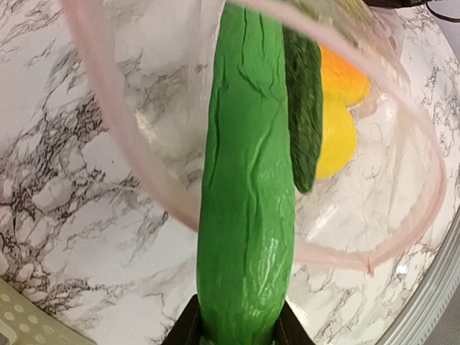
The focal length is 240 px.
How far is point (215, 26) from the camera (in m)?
0.195
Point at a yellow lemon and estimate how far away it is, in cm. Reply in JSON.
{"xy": [339, 129], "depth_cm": 16.4}
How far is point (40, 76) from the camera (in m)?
0.152
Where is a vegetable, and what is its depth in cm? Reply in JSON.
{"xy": [248, 203], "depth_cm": 6.3}
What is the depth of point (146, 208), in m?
0.174
